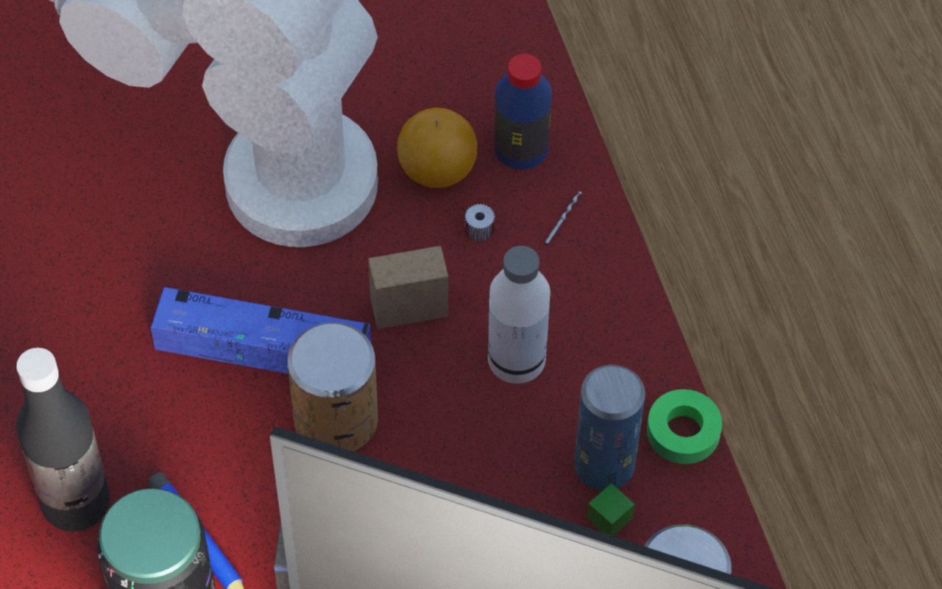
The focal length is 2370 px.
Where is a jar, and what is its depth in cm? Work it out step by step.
Pixel: (154, 543)
Edge pixels: (98, 538), (205, 538)
Size in pixels = 205 - 98 = 107 px
Real size ~ 8.4 cm
Distance = focal length * real size / size in pixels = 2370 * 8.4 / 107 = 186.1 cm
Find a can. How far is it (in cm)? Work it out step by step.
Pixel: (608, 426)
Edge pixels: (577, 425), (640, 431)
Size in pixels = sqrt((640 - 577)**2 + (431 - 425)**2) = 63 px
Real size ~ 5.2 cm
Distance = focal length * real size / size in pixels = 2370 * 5.2 / 63 = 195.6 cm
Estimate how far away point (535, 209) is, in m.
2.216
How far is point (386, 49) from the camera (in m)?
2.315
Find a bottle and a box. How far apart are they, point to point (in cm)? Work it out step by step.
Bottle: pixel (518, 317), depth ~ 202.1 cm
Box: pixel (232, 329), depth ~ 209.6 cm
Difference across the image ~ 25.2 cm
Depth difference = 209.6 - 202.1 = 7.5 cm
Total distance = sqrt(difference across the image**2 + depth difference**2) = sqrt(25.2**2 + 7.5**2) = 26.3 cm
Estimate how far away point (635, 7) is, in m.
3.524
